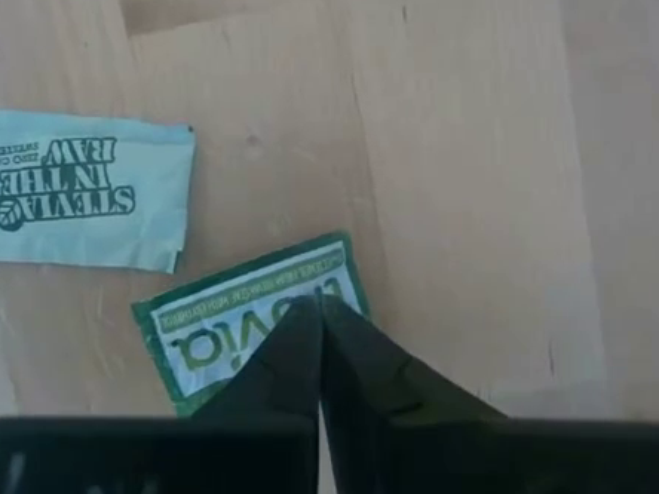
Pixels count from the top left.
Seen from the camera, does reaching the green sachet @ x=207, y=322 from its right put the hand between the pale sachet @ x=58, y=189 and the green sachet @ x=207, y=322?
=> No.
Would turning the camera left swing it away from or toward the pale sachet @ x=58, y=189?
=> Toward.
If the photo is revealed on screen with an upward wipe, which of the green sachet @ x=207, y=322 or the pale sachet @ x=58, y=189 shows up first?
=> The green sachet.
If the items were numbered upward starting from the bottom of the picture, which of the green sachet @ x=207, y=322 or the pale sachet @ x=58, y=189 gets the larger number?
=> The pale sachet.
